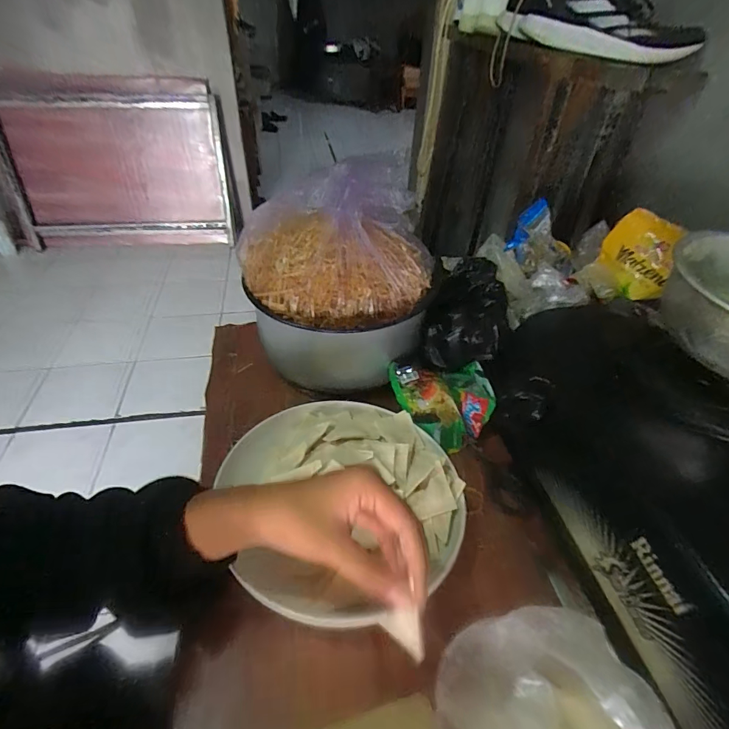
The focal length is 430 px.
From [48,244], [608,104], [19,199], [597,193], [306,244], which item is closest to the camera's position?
[306,244]

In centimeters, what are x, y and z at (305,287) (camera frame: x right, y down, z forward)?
(-6.1, -7.9, 44.3)

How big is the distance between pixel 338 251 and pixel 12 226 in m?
2.43

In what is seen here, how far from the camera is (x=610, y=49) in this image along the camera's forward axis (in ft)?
2.52

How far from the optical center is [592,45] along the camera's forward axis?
0.77 meters

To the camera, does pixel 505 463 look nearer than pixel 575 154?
Yes

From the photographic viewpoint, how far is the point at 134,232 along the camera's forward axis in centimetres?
228.9

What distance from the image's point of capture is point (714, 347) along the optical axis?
368mm

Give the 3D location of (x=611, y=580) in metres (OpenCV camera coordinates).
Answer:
(0.187, 0.164, 0.326)

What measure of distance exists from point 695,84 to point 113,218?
235.3 cm

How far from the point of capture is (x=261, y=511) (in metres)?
0.27

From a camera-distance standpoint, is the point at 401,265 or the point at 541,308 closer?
the point at 401,265

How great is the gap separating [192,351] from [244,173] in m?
0.91

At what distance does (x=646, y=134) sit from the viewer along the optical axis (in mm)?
873

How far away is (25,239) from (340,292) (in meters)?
2.40

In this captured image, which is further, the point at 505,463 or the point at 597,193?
the point at 597,193

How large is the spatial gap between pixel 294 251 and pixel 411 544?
0.32 meters

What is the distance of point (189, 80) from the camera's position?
5.989ft

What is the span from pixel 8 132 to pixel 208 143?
2.887ft

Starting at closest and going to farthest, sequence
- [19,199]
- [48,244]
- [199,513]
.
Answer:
1. [199,513]
2. [19,199]
3. [48,244]

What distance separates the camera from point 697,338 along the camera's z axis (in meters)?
0.38

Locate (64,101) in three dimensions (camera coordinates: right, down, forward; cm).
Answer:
(-135.6, -118.6, 194.4)

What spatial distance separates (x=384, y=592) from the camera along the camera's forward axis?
0.24 metres
